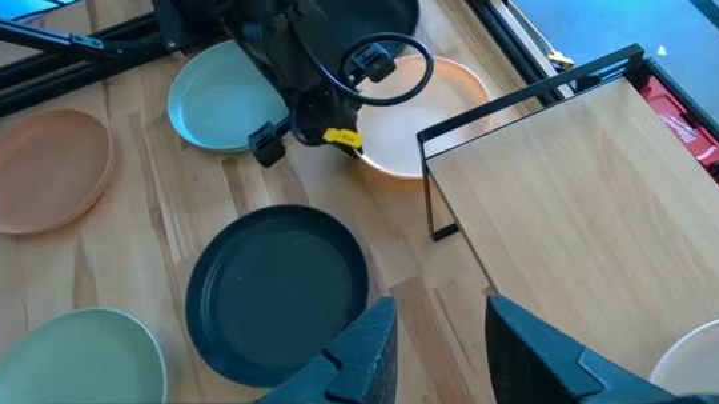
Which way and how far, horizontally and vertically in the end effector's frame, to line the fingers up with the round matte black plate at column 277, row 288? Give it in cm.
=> 15.2cm left and 16.3cm down
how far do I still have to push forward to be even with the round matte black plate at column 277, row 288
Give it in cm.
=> 33.6cm
